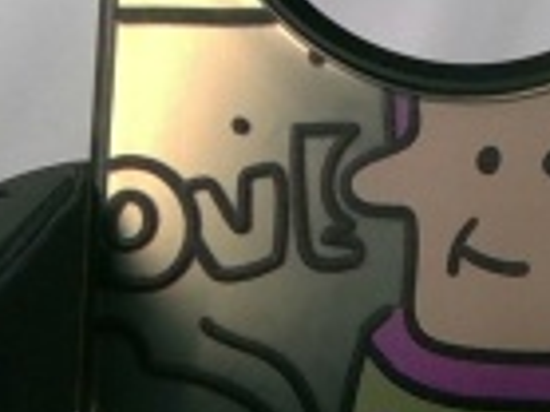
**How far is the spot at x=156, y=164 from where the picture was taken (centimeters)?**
8.7 centimeters

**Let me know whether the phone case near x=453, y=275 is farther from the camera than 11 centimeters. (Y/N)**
N

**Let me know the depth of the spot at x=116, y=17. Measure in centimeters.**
8.8 centimeters

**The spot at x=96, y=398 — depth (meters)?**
0.087 meters

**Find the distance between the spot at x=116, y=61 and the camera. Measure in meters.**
0.088 meters

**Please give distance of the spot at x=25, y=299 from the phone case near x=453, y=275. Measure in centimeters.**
3.9 centimeters

